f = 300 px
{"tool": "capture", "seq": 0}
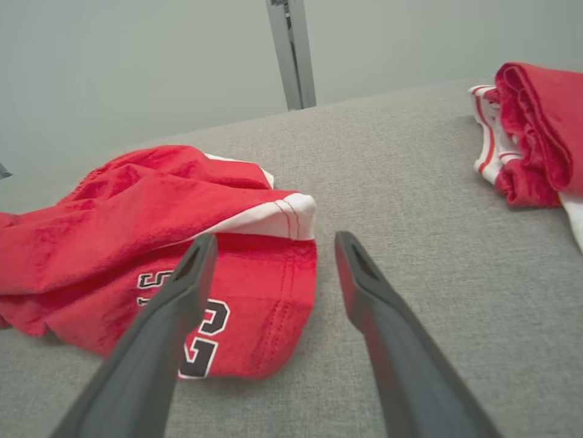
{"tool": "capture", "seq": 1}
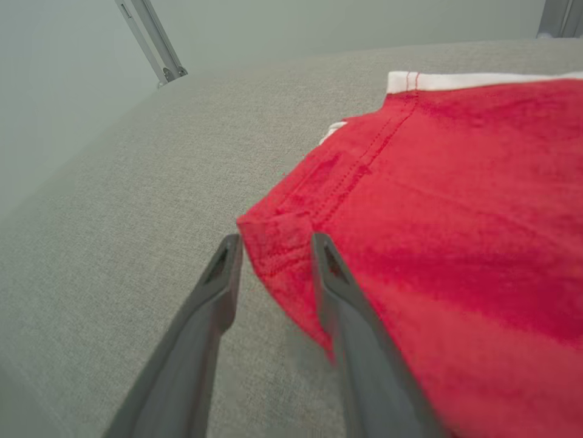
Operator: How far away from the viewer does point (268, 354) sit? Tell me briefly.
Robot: From the viewpoint of this photo, point (268, 354) is 15.8cm away.
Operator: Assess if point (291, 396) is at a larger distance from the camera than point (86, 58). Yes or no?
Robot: No.
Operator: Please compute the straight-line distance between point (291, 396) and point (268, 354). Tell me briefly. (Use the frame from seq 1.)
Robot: The vector from point (291, 396) to point (268, 354) has a length of 2.3cm.
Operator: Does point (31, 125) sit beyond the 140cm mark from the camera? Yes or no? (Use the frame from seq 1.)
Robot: No.
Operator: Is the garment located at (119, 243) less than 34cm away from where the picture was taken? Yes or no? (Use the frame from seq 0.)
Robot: Yes.
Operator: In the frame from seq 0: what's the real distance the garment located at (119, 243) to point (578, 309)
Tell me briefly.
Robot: distance from the garment located at (119, 243) to point (578, 309) is roughly 24.7cm
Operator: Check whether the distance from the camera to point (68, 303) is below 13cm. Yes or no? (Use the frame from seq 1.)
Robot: No.
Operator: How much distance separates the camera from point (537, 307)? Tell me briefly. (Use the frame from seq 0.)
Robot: Point (537, 307) appears at a camera distance of 16.2cm.
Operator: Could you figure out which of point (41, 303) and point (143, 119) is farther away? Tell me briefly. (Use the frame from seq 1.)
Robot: Measured from the camera, the farther of point (41, 303) and point (143, 119) is point (143, 119).
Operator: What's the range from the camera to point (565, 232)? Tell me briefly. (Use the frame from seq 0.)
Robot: Point (565, 232) appears at a camera distance of 18.9cm.
